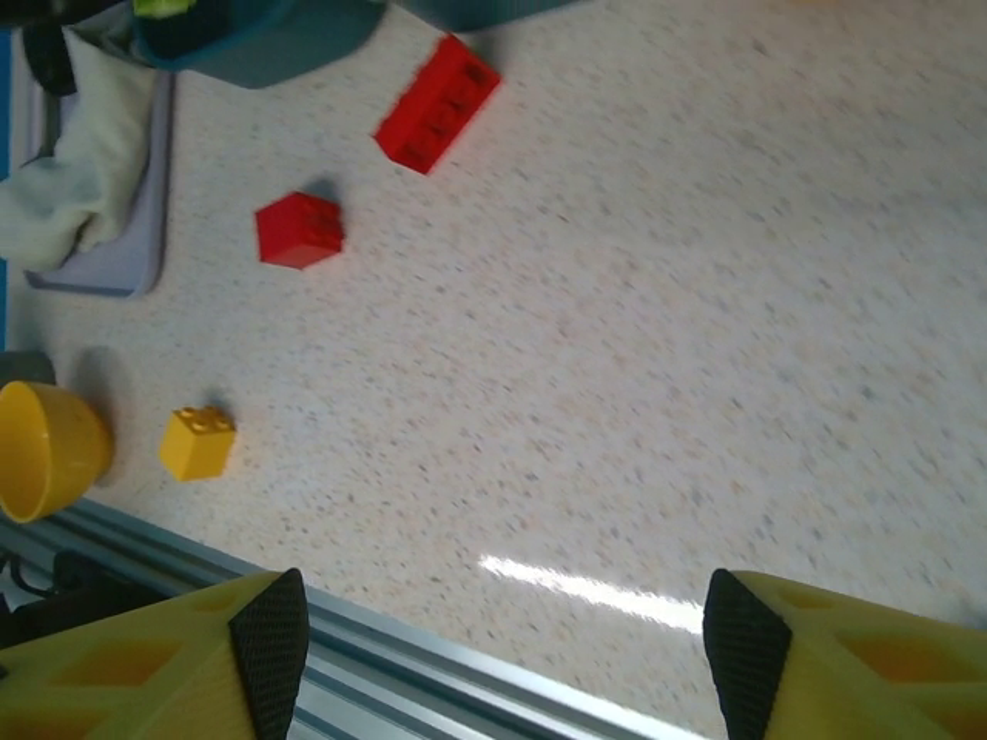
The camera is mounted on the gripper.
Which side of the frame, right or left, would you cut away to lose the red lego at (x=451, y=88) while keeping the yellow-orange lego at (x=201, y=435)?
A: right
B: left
A: right
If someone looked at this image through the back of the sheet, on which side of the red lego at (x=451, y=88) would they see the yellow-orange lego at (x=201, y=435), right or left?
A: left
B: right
B: right
